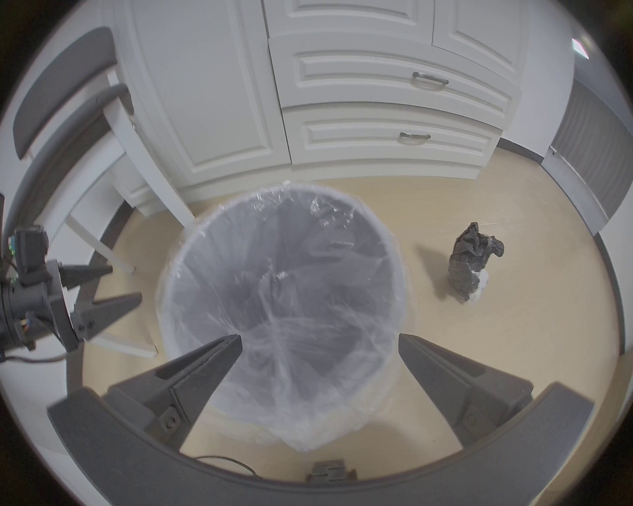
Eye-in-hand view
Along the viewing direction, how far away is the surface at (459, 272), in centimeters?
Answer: 27.5
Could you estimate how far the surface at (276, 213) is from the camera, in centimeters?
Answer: 21.1
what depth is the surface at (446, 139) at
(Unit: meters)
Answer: 0.417
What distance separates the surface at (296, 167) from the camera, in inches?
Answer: 21.0
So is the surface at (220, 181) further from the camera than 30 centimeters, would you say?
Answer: yep
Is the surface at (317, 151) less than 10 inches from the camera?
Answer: nope
